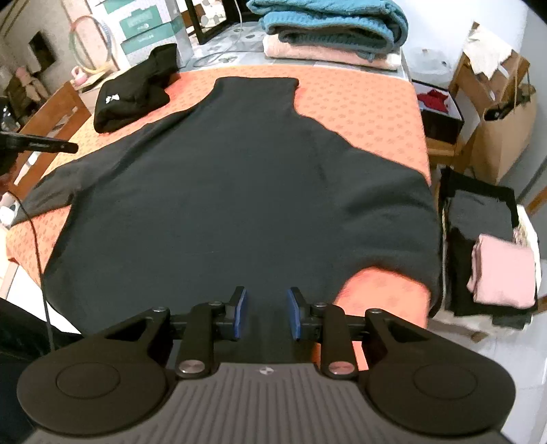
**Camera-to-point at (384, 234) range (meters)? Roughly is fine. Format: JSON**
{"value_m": 0.23}

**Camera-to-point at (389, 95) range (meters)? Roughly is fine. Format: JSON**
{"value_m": 0.37}

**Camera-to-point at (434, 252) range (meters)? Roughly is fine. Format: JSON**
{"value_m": 0.22}

